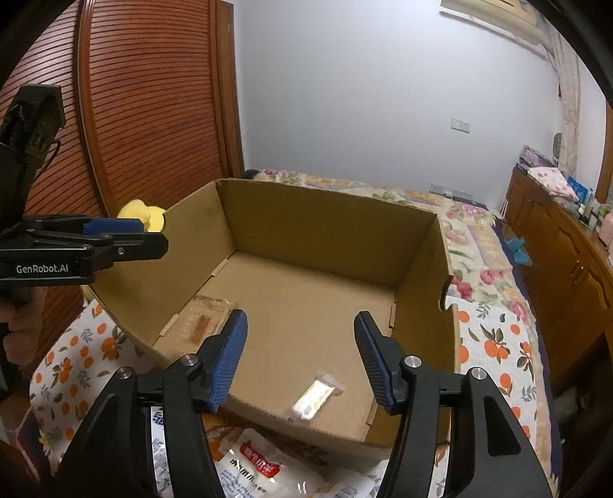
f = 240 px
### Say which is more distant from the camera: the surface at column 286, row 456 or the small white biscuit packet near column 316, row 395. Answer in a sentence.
The small white biscuit packet near column 316, row 395 is deeper.

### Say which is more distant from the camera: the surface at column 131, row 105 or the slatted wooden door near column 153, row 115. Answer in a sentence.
The slatted wooden door near column 153, row 115 is deeper.

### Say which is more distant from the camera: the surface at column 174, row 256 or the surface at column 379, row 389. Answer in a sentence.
The surface at column 174, row 256 is deeper.

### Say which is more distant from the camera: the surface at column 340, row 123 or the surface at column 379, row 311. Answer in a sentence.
The surface at column 340, row 123 is deeper.

